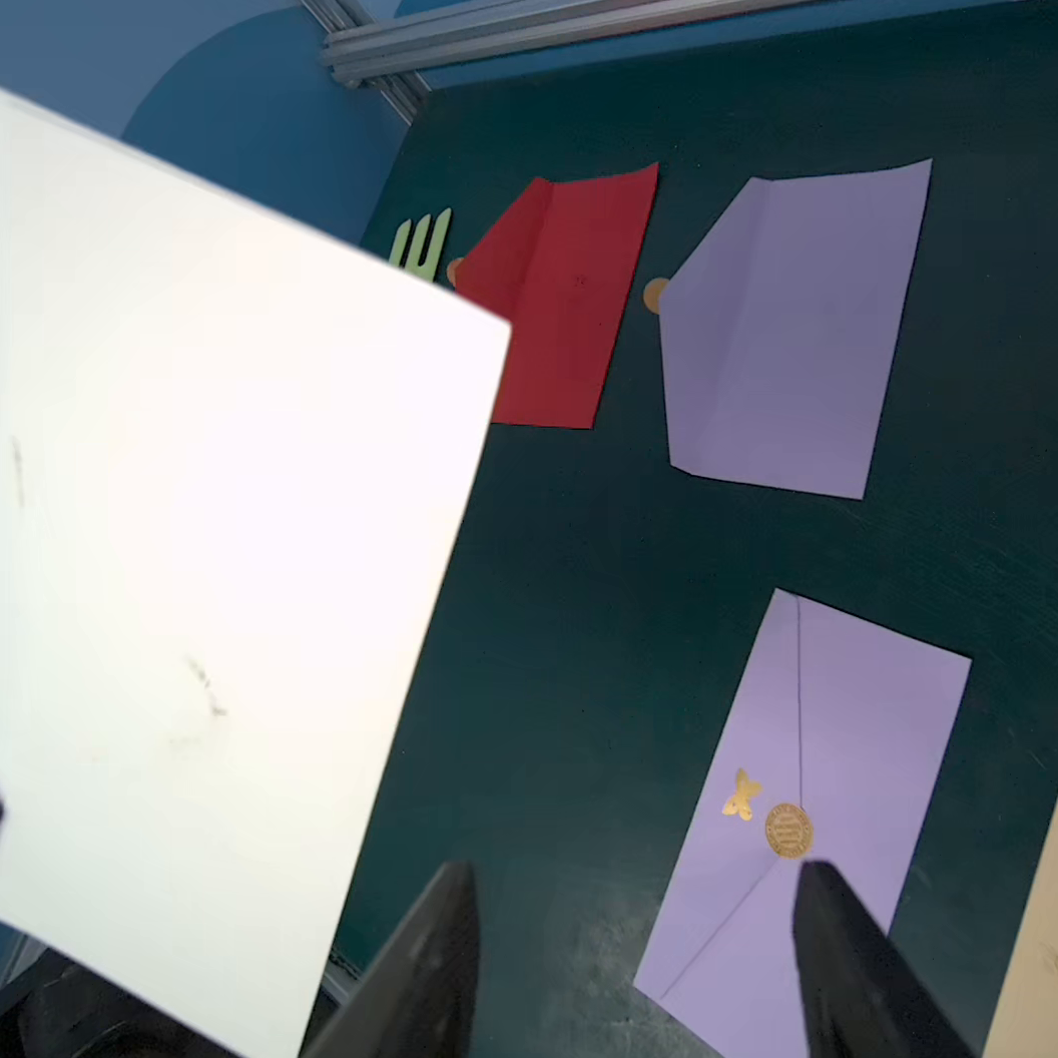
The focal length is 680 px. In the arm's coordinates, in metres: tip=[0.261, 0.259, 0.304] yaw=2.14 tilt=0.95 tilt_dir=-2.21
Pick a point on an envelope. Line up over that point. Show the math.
Envelope: pixel (127, 483)
Going straight down, the gripper lands at: (890, 854)
Offset right in the picture ~ -0.122 m
Offset up in the picture ~ 0.080 m
Picture right, in the arm's axes = (cos(yaw), sin(yaw)) = (cos(2.14), sin(2.14)) = (-0.539, 0.842)
Picture up, in the arm's axes = (-sin(yaw), cos(yaw)) = (-0.842, -0.539)
Move = offset right * picture right + offset up * picture up = -0.122 * (-0.539, 0.842) + 0.080 * (-0.842, -0.539) = (-0.002, -0.146) m
New position = tip + move = (0.261, 0.259) + (-0.002, -0.146) = (0.259, 0.113) m
Distance to move = sqrt((-0.002)**2 + (-0.146)**2) = 0.146 m
Lined up before the move (within 0.02 m)? 0.146 >= 0.02, so no
